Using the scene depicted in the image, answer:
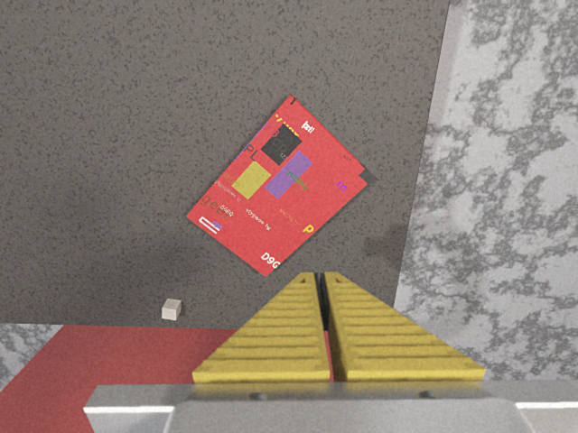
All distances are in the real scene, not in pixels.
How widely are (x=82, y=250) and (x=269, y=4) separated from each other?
14.33 inches

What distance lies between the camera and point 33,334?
4.613 feet

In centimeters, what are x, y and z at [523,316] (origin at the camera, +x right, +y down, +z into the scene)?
(97.3, 41.5, 127.0)

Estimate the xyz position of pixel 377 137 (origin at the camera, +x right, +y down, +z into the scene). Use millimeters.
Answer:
(94, -84, 325)

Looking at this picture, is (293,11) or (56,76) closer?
(293,11)

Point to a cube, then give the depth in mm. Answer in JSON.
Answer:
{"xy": [171, 309], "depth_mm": 409}

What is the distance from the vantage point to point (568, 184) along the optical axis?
3.383 ft

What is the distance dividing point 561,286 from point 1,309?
1.677 m

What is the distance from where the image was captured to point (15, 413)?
62.6cm

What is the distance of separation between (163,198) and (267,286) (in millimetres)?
174

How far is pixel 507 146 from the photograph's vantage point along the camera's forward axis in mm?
986

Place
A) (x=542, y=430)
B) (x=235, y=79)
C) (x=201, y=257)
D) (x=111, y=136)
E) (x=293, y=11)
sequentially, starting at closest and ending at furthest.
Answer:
(x=542, y=430) → (x=293, y=11) → (x=235, y=79) → (x=111, y=136) → (x=201, y=257)

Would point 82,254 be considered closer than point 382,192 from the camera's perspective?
No

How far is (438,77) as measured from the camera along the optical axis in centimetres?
90.8

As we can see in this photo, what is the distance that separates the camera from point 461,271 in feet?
3.903

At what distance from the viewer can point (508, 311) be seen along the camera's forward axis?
126.3cm

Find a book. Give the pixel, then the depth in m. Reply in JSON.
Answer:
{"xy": [280, 188], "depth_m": 0.324}

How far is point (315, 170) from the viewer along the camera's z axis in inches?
12.39

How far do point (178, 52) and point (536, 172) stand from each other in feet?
3.860
